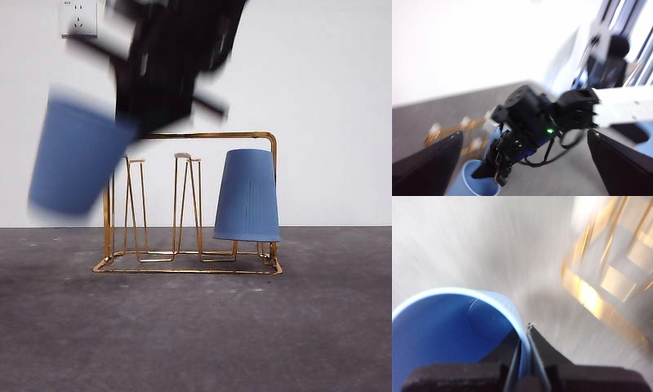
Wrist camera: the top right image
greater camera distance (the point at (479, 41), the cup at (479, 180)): the point at (479, 41)
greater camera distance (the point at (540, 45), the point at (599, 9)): the point at (599, 9)
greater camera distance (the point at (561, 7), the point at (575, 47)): the point at (575, 47)
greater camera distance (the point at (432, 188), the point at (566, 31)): the point at (566, 31)
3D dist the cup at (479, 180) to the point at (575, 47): 1.306m
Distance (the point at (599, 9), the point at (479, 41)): 1.036m
